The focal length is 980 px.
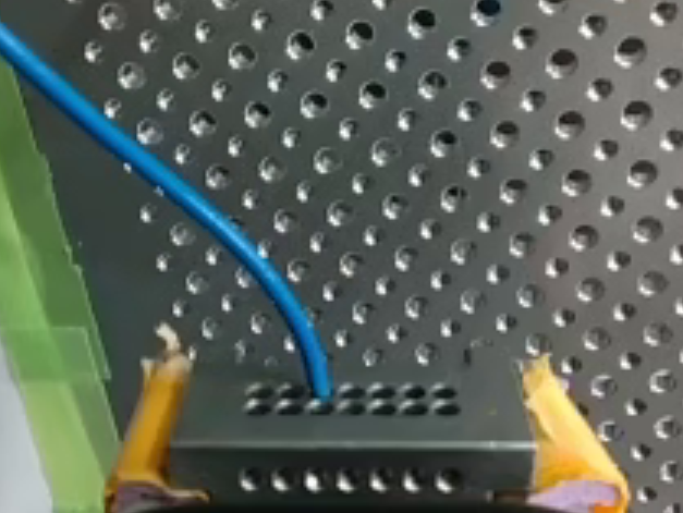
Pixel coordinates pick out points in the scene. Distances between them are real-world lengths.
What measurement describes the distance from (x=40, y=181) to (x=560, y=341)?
0.643ft

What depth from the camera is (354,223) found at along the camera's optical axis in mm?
343

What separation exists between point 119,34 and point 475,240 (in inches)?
5.43

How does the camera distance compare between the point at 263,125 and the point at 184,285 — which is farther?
the point at 184,285

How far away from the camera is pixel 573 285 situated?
1.113 ft

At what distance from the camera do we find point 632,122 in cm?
31.1

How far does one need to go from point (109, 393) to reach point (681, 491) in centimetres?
22.6

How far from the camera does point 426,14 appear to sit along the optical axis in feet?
1.013

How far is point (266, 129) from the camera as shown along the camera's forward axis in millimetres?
332

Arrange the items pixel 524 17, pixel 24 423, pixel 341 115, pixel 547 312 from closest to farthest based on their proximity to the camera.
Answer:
pixel 524 17, pixel 341 115, pixel 547 312, pixel 24 423

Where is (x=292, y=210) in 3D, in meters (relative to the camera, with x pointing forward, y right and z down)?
(0.345, -0.017, -0.016)

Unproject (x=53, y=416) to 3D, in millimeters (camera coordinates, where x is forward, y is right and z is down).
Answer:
(410, -120, 67)

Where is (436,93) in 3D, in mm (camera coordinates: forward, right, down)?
(318, 31, -53)

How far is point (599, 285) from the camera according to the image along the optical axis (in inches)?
13.35

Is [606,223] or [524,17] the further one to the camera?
[606,223]

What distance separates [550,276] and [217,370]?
232 millimetres

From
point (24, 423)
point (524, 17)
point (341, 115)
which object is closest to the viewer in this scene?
point (524, 17)

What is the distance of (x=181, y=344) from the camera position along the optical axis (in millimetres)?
381

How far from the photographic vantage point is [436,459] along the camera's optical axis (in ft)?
0.355

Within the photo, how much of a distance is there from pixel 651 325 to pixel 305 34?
6.12 inches

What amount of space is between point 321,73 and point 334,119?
1.6 cm

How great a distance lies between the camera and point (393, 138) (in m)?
0.326
